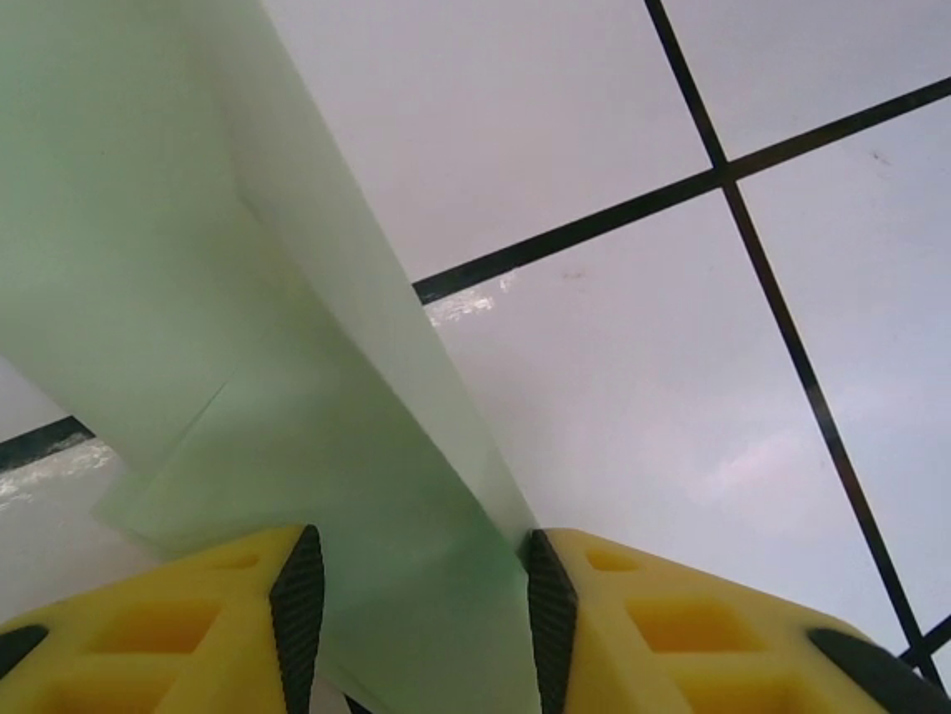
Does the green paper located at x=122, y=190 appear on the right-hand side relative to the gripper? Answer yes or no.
no
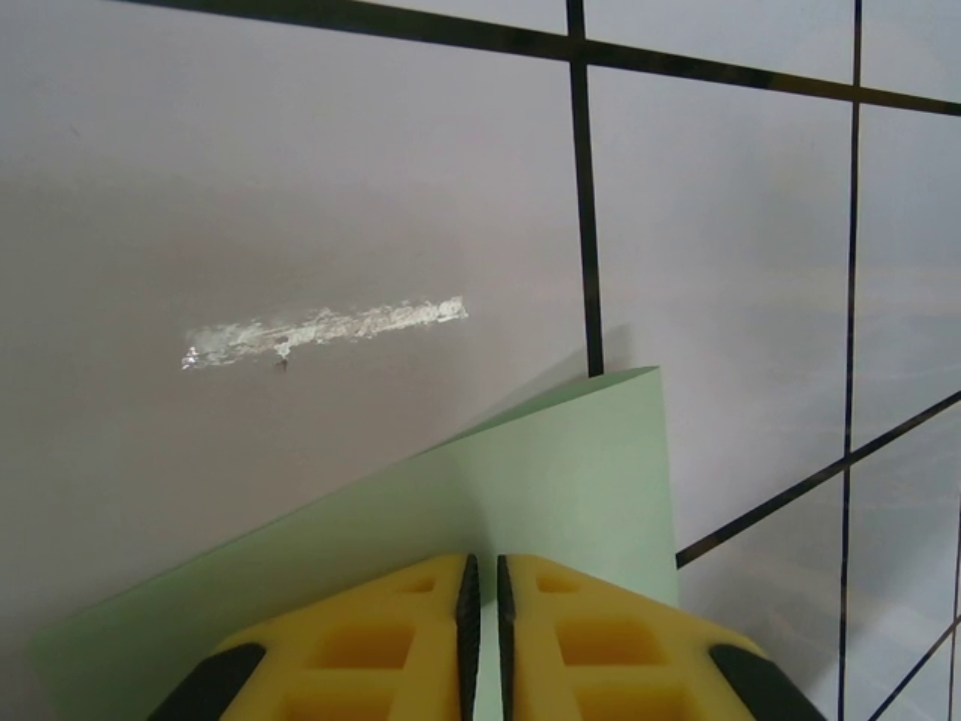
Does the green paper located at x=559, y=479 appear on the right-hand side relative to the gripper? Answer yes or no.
yes
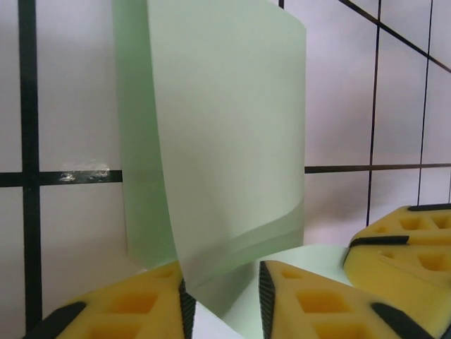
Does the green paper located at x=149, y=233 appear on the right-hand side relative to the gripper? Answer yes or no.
no
